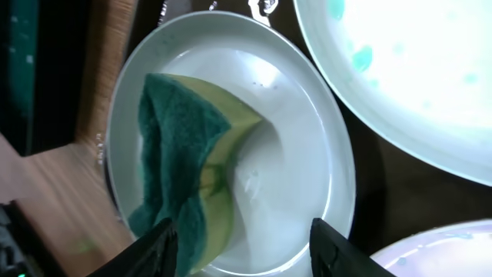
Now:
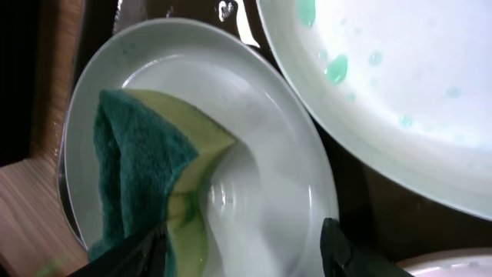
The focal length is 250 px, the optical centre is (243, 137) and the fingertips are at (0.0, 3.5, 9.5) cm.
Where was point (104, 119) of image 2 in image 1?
[147, 99]
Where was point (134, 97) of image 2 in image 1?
[175, 79]
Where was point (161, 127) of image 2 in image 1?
[199, 103]
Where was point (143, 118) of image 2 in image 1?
[183, 95]
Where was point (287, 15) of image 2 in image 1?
[319, 9]
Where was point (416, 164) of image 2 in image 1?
[432, 141]
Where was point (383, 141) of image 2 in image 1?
[402, 121]
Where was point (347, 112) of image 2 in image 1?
[371, 96]
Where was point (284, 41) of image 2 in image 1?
[315, 32]
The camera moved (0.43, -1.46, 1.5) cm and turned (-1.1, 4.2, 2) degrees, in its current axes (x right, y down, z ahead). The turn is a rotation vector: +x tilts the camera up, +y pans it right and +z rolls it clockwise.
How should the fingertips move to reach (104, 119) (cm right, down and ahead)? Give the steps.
In image 1: (147, 99)
Lens distortion: small
With the camera's turn undone = (147, 99) rotated by (1.1, -4.2, -2) degrees = (124, 97)
Parallax in y = 97 - 119 = -22 px
Pixels from centre = 97 - 137 = -40 px
Depth = (focal length × move down - pixels from centre × move ahead) / parallax = (250 × (-1.46) - (-40) × 1.5) / (-22) = (-365 - (-60)) / (-22) = -305 / (-22) = 13.9 cm
Right of the camera = (x - centre x) × depth / focal length = (104 - 243) × 13.9 / 250 = -7.7 cm
Down from the camera = (y - centre y) × depth / focal length = (119 - 137) × 13.9 / 250 = -1.0 cm
From the fingertips = (right, down, depth) - fingertips = (-7.7, -1.0, 13.9) - (0.0, 3.5, 9.5) = (-7.7, -4.5, 4.4) cm
Between the fingers? no
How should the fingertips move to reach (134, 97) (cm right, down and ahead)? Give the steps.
In image 1: (175, 79)
Lens distortion: small
With the camera's turn undone = (175, 79) rotated by (1.1, -4.2, -2) degrees = (152, 75)
Parallax in y = 75 - 97 = -22 px
Pixels from centre = 75 - 137 = -62 px
Depth = (focal length × move down - pixels from centre × move ahead) / parallax = (250 × (-1.46) - (-62) × 1.5) / (-22) = (-365 - (-93)) / (-22) = -272 / (-22) = 12.4 cm
Right of the camera = (x - centre x) × depth / focal length = (134 - 243) × 12.4 / 250 = -5.4 cm
Down from the camera = (y - centre y) × depth / focal length = (97 - 137) × 12.4 / 250 = -2.0 cm
From the fingertips = (right, down, depth) - fingertips = (-5.4, -2.0, 12.4) - (0.0, 3.5, 9.5) = (-5.4, -5.5, 2.9) cm
Between the fingers? no
